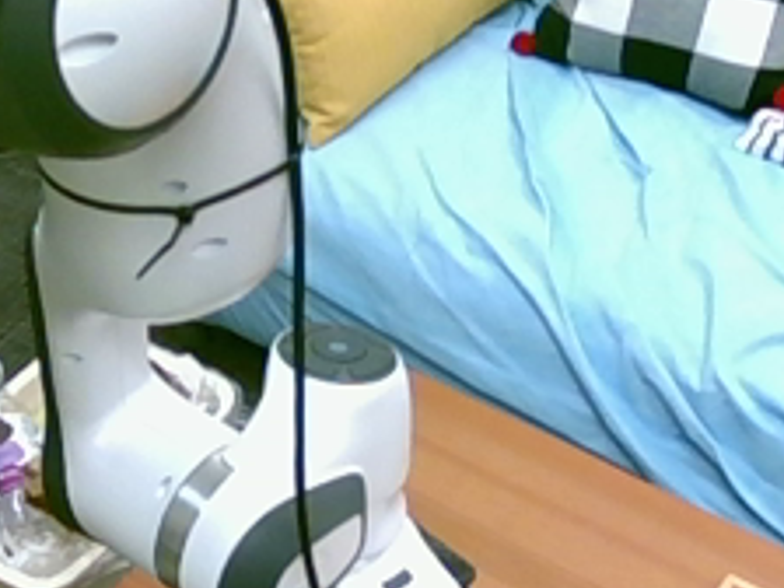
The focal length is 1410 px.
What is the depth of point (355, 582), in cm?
86.0
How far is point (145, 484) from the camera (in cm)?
77.5
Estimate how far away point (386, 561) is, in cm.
87.0
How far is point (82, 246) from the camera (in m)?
0.61
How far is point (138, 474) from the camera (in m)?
0.78
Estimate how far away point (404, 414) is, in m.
0.81
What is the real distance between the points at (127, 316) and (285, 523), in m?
0.17
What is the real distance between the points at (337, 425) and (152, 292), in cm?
20.1
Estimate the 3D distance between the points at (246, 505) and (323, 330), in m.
0.12
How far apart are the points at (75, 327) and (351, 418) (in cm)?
16.6
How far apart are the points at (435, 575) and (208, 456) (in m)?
0.18
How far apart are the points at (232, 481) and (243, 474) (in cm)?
0.7
